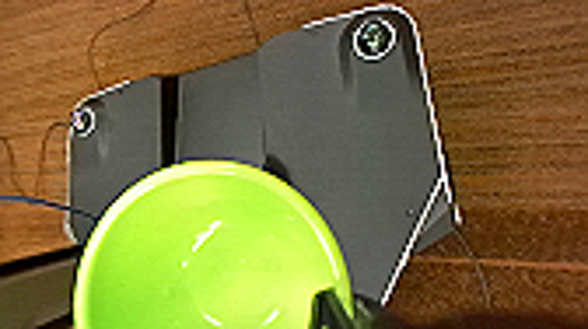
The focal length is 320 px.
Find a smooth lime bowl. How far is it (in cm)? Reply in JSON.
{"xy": [211, 253], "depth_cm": 15.3}
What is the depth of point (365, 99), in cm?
42.2
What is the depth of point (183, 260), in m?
0.153
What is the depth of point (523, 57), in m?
0.523
